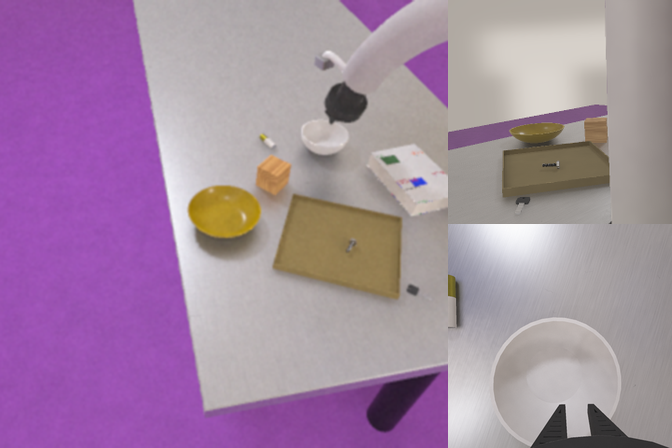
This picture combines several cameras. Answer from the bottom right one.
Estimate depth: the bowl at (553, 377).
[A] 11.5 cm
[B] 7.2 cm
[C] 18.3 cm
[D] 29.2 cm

C

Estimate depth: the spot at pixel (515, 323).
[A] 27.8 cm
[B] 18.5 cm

B

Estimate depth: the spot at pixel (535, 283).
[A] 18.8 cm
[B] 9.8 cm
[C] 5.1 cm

A

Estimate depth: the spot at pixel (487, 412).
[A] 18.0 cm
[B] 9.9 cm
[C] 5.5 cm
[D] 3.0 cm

A

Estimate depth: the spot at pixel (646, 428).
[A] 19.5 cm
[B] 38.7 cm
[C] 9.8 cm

A

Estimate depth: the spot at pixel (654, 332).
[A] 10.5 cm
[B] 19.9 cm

B

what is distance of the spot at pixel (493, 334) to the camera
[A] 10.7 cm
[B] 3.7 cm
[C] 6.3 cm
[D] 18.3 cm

D

